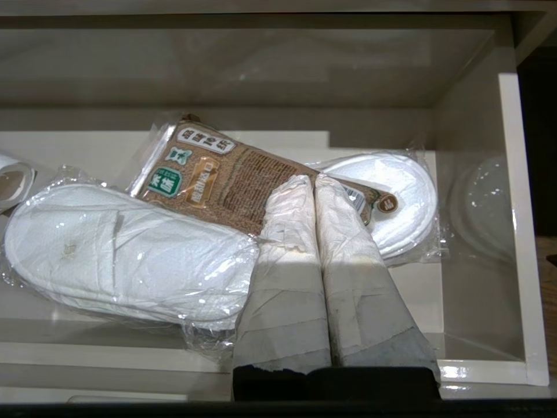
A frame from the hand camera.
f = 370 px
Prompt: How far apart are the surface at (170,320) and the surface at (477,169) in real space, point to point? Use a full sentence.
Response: Taking depth into account, the surface at (170,320) and the surface at (477,169) are 30.4 cm apart.

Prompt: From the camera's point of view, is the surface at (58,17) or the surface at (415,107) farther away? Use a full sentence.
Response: Between the surface at (415,107) and the surface at (58,17), the one lying at greater depth is the surface at (415,107).

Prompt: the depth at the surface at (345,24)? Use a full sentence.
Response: Relative to the camera, the surface at (345,24) sits at a depth of 29.8 cm.

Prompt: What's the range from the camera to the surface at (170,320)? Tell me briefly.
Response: The depth at the surface at (170,320) is 30.6 cm.

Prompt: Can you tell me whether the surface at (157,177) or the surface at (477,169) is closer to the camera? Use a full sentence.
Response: Out of the surface at (157,177) and the surface at (477,169), closest to the camera is the surface at (477,169).

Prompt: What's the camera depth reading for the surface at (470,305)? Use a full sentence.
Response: The distance between the camera and the surface at (470,305) comes out to 35.9 cm.

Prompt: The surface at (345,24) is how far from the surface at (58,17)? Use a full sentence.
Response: The real-world distance between the surface at (58,17) and the surface at (345,24) is approximately 23.1 cm.

